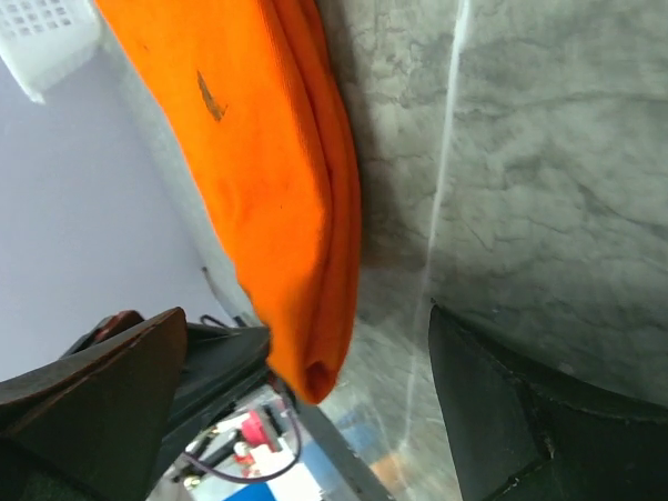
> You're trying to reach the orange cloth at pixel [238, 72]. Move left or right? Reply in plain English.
For the orange cloth, it's left.
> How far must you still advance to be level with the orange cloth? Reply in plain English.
About 0.062 meters, forward only.
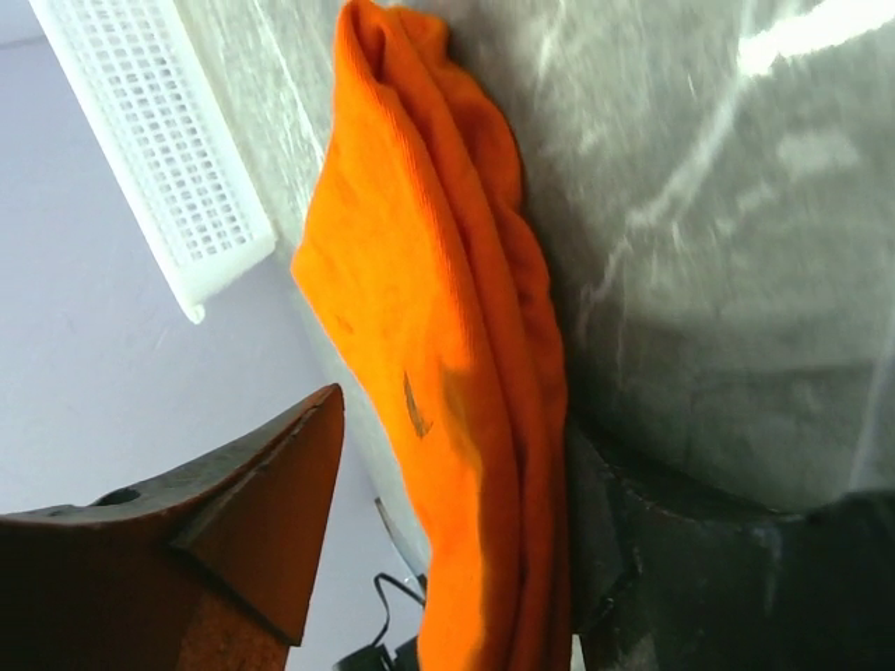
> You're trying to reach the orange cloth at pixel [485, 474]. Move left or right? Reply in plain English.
For the orange cloth, it's right.
